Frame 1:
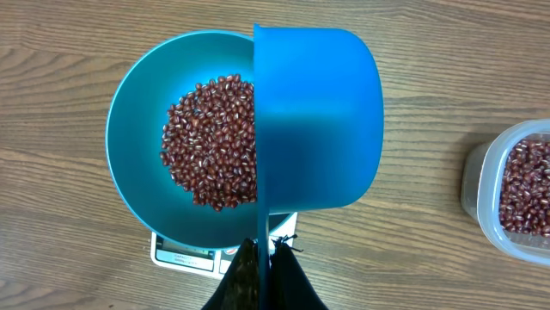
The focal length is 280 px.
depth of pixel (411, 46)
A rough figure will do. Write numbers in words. Two hundred ninety-five millimetres
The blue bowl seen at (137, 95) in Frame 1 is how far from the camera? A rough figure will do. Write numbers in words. Two hundred thirty millimetres
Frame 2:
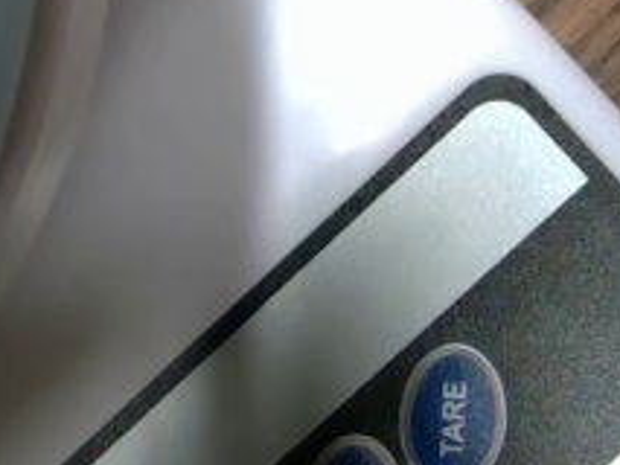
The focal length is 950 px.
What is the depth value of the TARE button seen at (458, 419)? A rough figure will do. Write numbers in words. One hundred millimetres
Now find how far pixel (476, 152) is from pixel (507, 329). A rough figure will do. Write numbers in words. Nineteen millimetres
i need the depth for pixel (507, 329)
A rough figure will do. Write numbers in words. Ninety-nine millimetres
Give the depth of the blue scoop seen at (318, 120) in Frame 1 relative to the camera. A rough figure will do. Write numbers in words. Ninety-three millimetres
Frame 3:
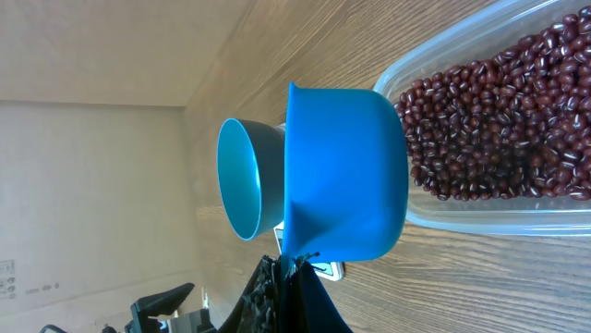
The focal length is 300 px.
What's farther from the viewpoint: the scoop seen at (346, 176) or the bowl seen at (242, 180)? The bowl
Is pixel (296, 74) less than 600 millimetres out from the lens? Yes
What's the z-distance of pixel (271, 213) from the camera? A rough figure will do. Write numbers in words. Three hundred fifty-nine millimetres
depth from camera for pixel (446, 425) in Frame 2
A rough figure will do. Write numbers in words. One hundred millimetres
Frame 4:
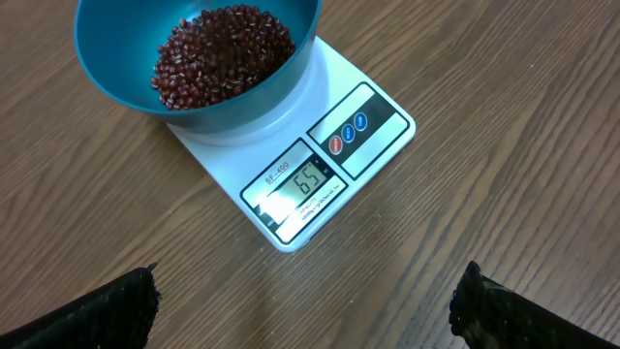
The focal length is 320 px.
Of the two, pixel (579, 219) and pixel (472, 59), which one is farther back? Pixel (472, 59)
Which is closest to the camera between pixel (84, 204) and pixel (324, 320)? Pixel (324, 320)
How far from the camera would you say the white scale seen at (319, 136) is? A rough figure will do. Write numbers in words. Two hundred fifty-seven millimetres
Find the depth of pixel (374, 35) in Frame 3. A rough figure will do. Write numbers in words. Three hundred ten millimetres
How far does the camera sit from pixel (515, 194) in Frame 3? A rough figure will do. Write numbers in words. One hundred eighty-four millimetres
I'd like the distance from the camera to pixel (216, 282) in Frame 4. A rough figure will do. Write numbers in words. Two hundred fifty millimetres
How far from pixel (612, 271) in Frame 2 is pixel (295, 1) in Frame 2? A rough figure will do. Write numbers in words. Forty-three millimetres
